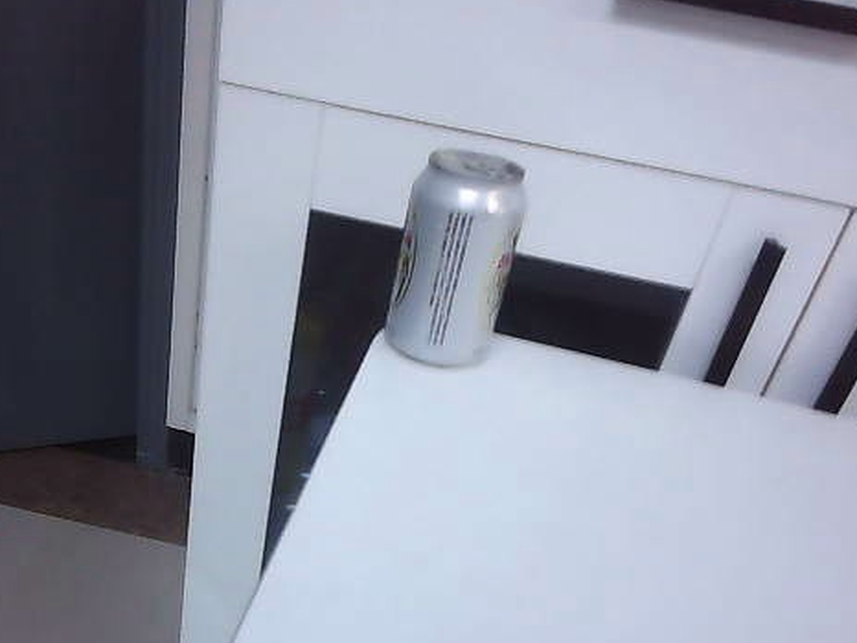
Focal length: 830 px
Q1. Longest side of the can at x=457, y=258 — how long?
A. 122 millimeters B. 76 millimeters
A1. A. 122 millimeters

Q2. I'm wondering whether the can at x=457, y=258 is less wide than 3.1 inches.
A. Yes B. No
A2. A. Yes

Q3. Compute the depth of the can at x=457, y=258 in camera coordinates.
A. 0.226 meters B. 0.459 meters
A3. B. 0.459 meters

